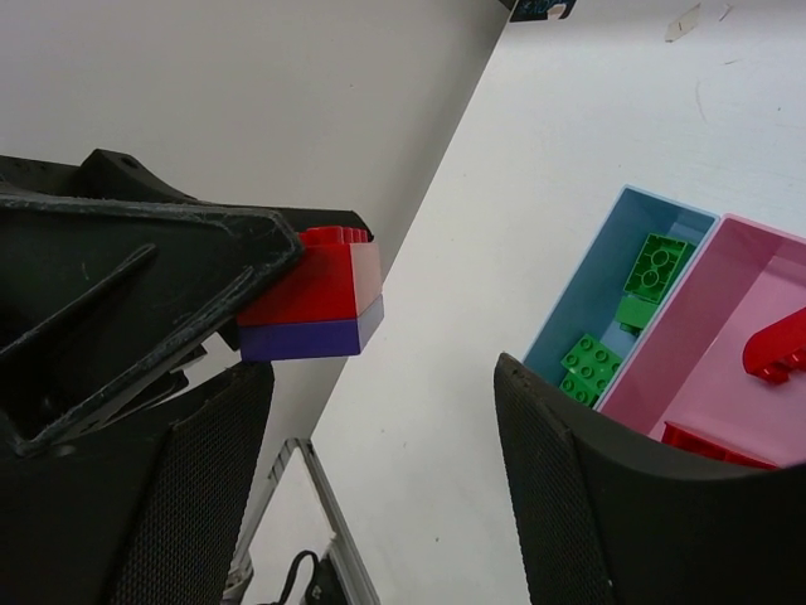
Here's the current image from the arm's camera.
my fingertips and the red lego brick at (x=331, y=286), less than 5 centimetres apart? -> yes
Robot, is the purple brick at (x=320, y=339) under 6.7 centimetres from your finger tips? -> yes
